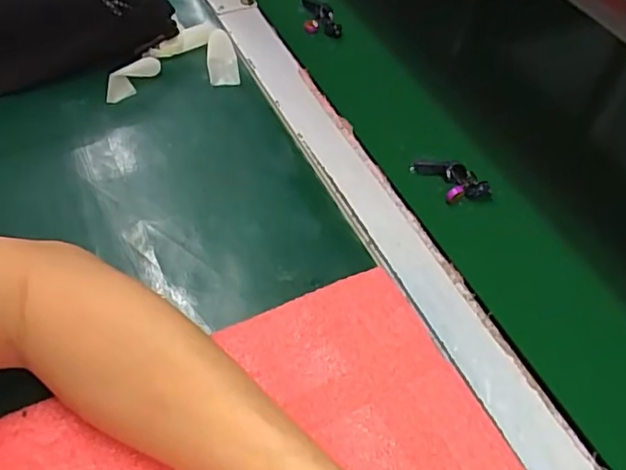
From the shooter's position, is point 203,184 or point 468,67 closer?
point 203,184

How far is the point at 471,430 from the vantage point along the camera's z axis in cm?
27.7

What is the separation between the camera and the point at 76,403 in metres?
0.250

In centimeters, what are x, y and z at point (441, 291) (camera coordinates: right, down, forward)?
(7.6, 3.3, 33.5)

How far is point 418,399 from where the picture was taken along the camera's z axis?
28.5 centimetres

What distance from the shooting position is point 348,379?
290mm

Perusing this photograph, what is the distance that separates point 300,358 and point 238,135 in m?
0.187

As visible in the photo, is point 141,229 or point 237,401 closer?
point 237,401

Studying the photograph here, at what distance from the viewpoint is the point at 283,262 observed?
0.347m

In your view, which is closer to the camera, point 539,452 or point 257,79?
point 539,452

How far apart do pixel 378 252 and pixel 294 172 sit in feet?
0.292

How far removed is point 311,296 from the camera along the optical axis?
1.053 ft

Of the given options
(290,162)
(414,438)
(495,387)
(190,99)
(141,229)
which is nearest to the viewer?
(414,438)

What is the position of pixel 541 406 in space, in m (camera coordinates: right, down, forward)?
(0.120, 0.090, 0.298)

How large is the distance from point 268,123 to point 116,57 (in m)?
0.127

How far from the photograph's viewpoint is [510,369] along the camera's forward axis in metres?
0.310

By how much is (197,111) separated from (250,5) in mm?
146

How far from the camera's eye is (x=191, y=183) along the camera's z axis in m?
0.382

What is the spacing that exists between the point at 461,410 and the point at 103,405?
170 mm

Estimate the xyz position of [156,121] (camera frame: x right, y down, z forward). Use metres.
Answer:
(-0.118, -0.085, 0.425)

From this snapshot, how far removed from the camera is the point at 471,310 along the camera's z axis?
13.02 inches

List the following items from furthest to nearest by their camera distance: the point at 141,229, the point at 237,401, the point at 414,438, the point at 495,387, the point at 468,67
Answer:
the point at 468,67
the point at 141,229
the point at 495,387
the point at 414,438
the point at 237,401

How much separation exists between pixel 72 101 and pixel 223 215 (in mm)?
164
